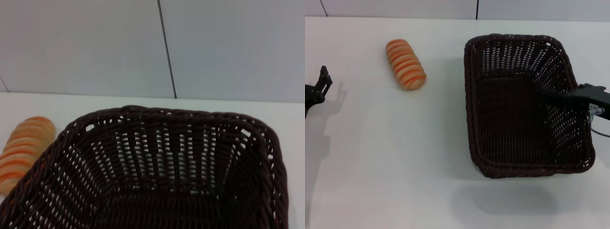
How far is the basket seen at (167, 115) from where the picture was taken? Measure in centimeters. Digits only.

30.3

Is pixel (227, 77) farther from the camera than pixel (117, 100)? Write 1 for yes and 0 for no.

0

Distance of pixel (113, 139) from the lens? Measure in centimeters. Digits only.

33.4

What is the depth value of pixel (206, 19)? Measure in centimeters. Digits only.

40.1

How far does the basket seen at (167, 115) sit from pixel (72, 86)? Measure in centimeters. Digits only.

34.1

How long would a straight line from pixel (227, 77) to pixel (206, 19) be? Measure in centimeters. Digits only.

10.0

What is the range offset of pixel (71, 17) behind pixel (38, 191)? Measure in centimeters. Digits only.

20.6

